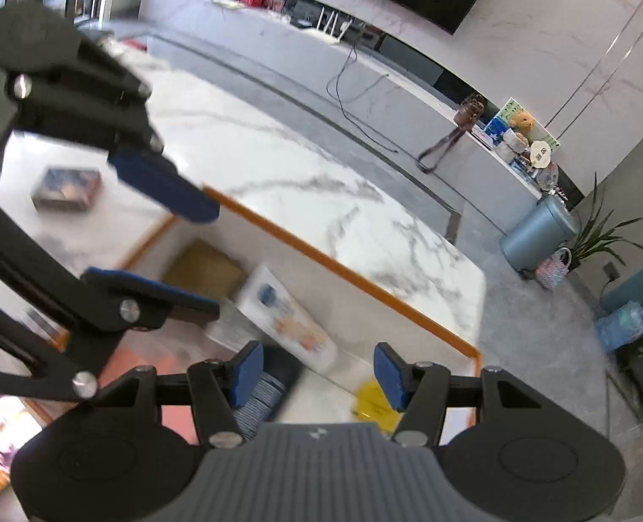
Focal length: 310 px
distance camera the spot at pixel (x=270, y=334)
25.8 cm.

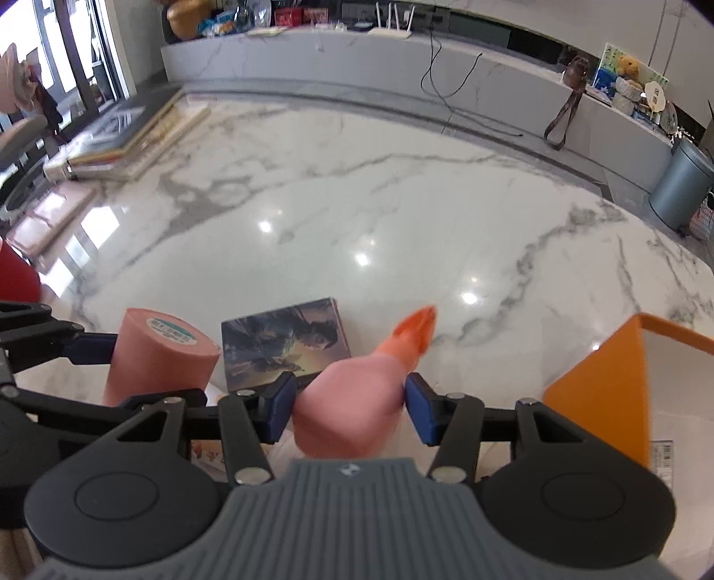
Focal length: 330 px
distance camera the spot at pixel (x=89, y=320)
25.7 cm.

